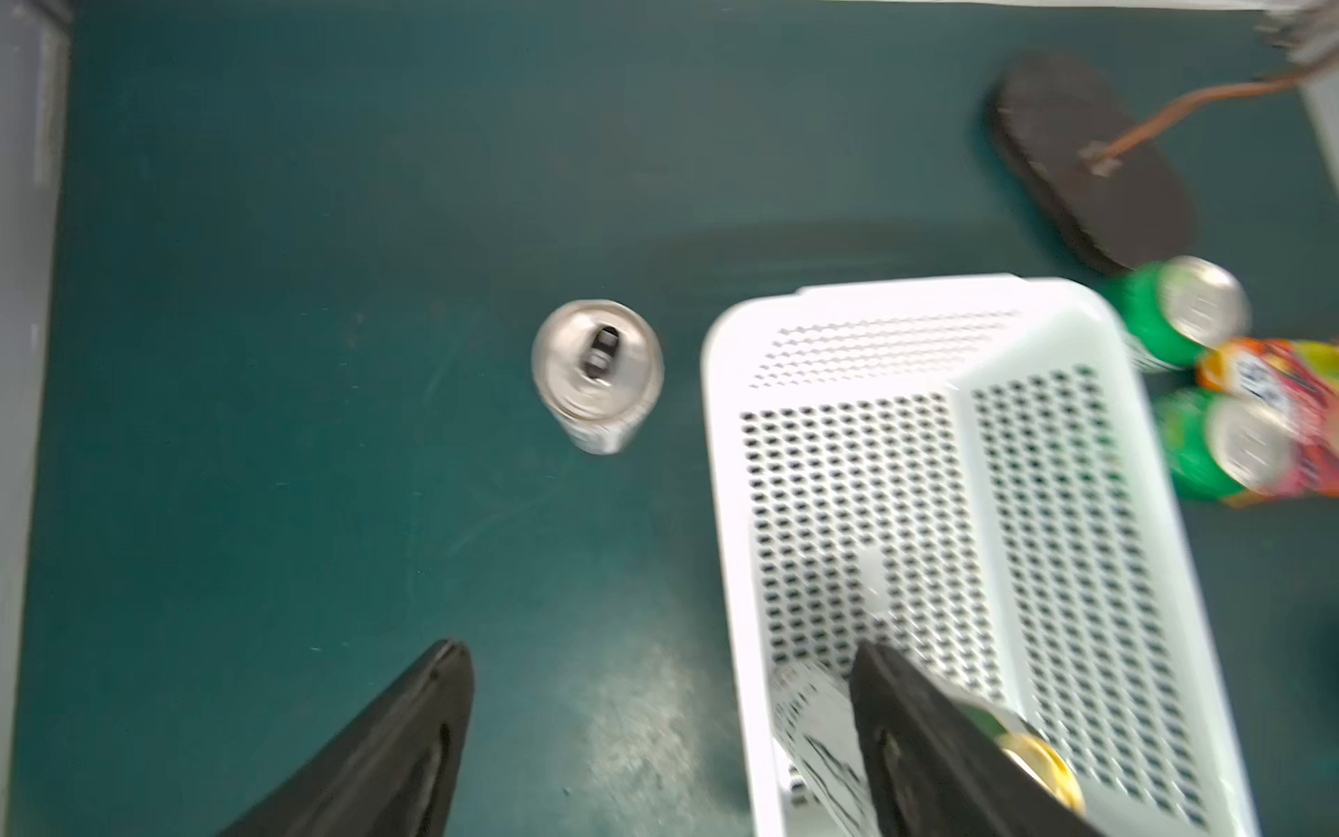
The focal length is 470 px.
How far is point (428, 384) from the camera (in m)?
0.33
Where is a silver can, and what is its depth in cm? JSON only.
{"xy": [597, 364], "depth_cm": 20.9}
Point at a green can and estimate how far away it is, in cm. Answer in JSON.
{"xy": [1183, 306], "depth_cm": 27.1}
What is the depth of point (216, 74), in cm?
34.8
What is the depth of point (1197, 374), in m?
0.29
